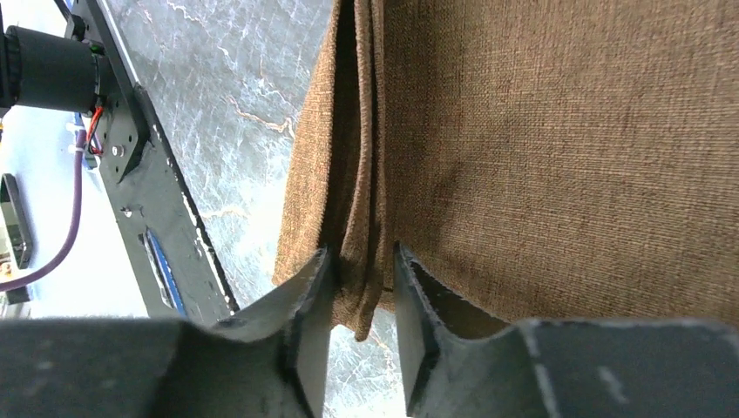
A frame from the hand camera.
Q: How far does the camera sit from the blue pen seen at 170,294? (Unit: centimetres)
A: 29
